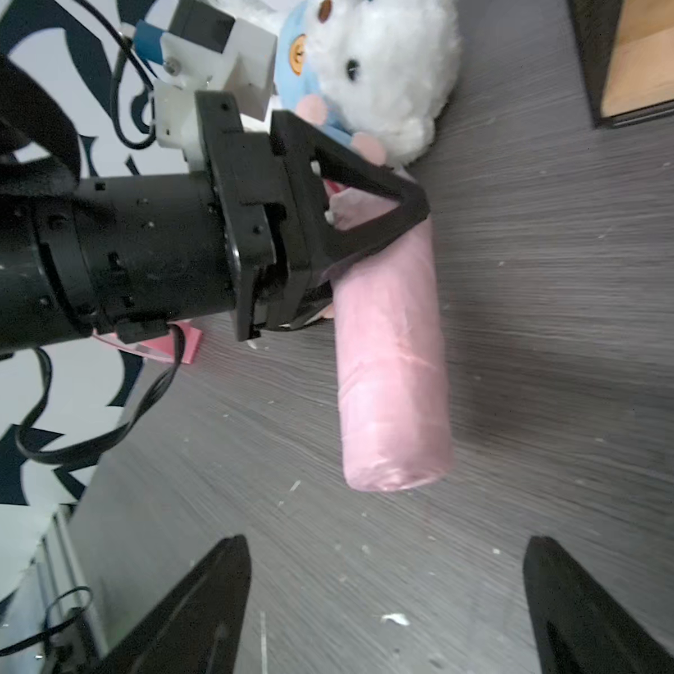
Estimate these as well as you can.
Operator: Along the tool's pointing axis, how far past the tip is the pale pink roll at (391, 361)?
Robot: Close to 7.7 cm.
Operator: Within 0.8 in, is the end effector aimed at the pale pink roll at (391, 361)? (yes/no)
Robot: Yes.
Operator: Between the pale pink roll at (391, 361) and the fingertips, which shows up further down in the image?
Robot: The fingertips are further down in the image.
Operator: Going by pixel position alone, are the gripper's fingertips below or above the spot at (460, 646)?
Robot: In the photo, the gripper's fingertips are above the spot at (460, 646).
